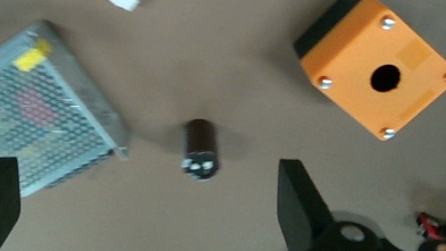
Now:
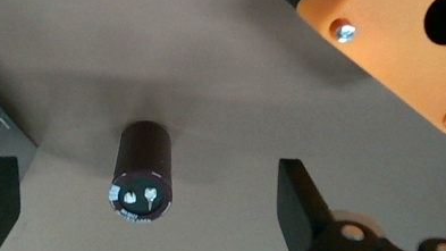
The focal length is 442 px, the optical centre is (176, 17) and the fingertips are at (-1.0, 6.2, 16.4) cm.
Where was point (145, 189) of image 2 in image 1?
[205, 162]
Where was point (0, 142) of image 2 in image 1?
[113, 129]
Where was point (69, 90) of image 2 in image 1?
[155, 98]
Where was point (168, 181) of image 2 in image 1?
[218, 157]
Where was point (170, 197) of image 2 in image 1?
[219, 166]
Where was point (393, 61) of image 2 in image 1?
[352, 100]
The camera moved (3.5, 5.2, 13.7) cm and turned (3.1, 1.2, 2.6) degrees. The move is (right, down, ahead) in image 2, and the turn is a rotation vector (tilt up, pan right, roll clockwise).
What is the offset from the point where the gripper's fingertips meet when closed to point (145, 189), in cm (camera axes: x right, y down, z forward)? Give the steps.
In image 1: (205, 162)
Lens distortion: small
With the camera's turn undone = (205, 162) rotated by (-3.1, -1.2, -2.6) degrees = (203, 187)
Disparity in x = 203 - 145 = 58 px
Pixels from centre = 203 - 176 = 27 px
Depth = (focal length * move right - pixels from centre * move ahead) / disparity = (442 * 3.5 - 27 * 13.7) / 58 = (1547 - 369.9) / 58 = 1177.1 / 58 = 20.3 cm
Right of the camera = (x - centre x) * depth / focal length = (145 - 176) * 20.3 / 442 = -1.4 cm
Down from the camera = (y - centre y) * depth / focal length = (189 - 17) * 20.3 / 442 = 7.9 cm
Offset = (right, down, depth) - fingertips = (-1.4, 7.9, 20.3) - (-1.0, 6.2, 16.4) = (-0.4, 1.7, 3.9) cm
Between the fingers? no
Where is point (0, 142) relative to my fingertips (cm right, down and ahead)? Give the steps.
In image 1: (113, 129)
Lens distortion: small
With the camera's turn undone = (113, 129) rotated by (-3.1, -1.2, -2.6) degrees = (108, 158)
Disparity in x = 108 - 0 = 108 px
Pixels from centre = 108 - 176 = -68 px
Depth = (focal length * move right - pixels from centre * move ahead) / disparity = (442 * 3.5 - (-68) * 13.7) / 108 = (1547 - (-931.6)) / 108 = 2478.6 / 108 = 22.9 cm
Right of the camera = (x - centre x) * depth / focal length = (0 - 176) * 22.9 / 442 = -9.1 cm
Down from the camera = (y - centre y) * depth / focal length = (142 - 17) * 22.9 / 442 = 6.5 cm
Offset = (right, down, depth) - fingertips = (-9.1, 6.5, 22.9) - (-1.0, 6.2, 16.4) = (-8.1, 0.3, 6.5) cm
Between the fingers? no
